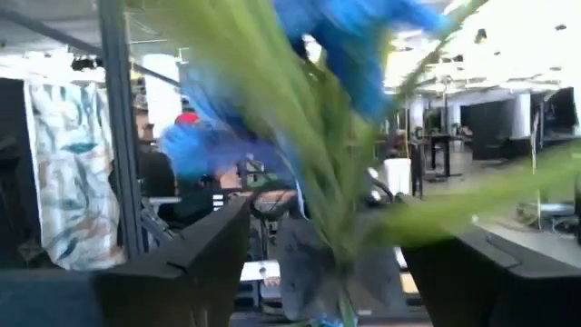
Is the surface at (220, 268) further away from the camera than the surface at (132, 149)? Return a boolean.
False
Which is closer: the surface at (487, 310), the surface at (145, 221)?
The surface at (487, 310).
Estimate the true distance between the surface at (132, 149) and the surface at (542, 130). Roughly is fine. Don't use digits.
Three thousand nine hundred eighty-one millimetres.
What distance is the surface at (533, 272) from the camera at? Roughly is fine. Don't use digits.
Fifty-five millimetres.
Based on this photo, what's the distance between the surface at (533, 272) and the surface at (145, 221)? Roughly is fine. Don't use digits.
Six hundred sixteen millimetres.
